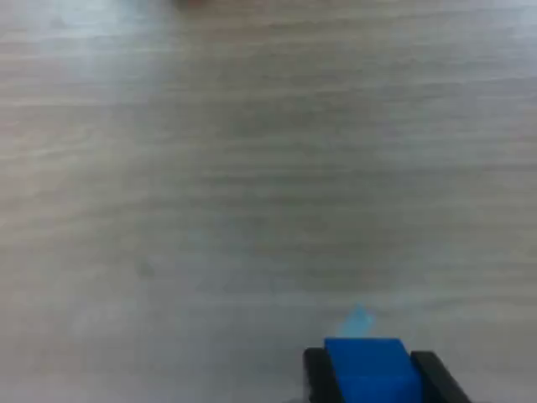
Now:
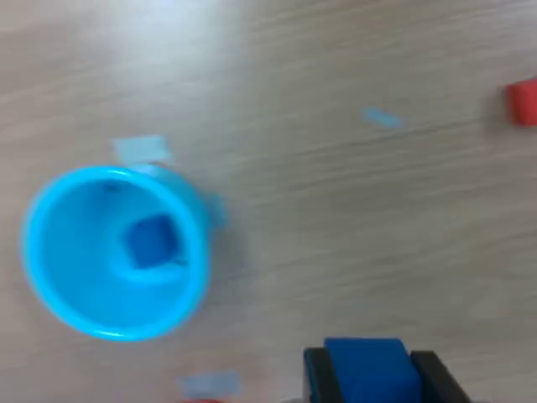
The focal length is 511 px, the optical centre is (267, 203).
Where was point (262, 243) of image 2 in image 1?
out of view
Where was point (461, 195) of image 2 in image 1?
[66, 112]
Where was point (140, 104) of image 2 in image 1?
out of view
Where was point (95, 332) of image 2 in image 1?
out of view
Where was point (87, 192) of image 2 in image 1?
out of view
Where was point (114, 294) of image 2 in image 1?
out of view
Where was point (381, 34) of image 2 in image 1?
out of view
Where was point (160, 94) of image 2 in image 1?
out of view
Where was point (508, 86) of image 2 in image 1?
out of view
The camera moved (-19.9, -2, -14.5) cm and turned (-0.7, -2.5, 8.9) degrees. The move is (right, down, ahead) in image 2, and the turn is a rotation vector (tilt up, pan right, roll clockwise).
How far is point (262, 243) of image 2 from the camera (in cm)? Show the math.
In image 1: out of view, so can't triangulate
Depth by eye ≈ 35.4 cm
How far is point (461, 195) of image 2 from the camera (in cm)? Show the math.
In image 1: (66, 112)
Lens distortion: small
With the camera's turn undone = (66, 112) rotated by (0.7, 2.5, -8.9) degrees = (79, 137)
Parallax in x = 79 - 461 = -382 px
Pixels from centre = 79 - 267 = -188 px
Depth = (focal length · move right - pixels from centre · move ahead) / parallax = (511 · (-19.9) - (-188) · (-14.5)) / (-382) = (-10168.9 - 2726) / (-382) = -12894.9 / (-382) = 33.8 cm
